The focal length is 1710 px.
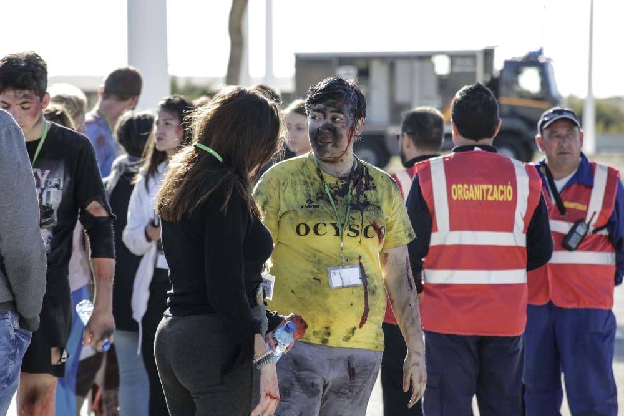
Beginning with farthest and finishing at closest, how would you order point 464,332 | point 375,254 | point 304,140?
point 304,140
point 464,332
point 375,254

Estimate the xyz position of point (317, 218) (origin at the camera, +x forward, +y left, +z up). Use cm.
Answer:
(642, -2, -4)

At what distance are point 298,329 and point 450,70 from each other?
128ft

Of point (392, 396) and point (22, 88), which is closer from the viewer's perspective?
point (22, 88)

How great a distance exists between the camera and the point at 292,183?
6.53 meters

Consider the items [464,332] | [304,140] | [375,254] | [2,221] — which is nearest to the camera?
[2,221]

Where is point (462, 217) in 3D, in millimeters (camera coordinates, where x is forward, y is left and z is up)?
(8225, -723, -48)

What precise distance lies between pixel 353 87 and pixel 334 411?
4.22 feet

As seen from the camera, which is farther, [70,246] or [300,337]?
[70,246]

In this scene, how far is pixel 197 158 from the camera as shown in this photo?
18.2ft

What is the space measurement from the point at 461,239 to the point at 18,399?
2248mm

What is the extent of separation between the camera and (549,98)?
1661 inches

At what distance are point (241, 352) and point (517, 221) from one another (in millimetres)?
3129

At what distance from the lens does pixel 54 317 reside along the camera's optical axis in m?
7.36

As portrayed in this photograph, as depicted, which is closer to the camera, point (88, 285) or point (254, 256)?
point (254, 256)

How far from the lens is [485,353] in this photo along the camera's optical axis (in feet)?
27.3

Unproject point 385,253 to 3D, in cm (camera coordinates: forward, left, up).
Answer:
(688, -30, -18)

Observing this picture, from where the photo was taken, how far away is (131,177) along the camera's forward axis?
9736 millimetres

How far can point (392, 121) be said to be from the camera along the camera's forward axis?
4527cm

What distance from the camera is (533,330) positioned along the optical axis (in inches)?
379

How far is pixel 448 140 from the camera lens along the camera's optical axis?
43.1 m

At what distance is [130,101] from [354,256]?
18.4 ft

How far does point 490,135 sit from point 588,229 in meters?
1.11
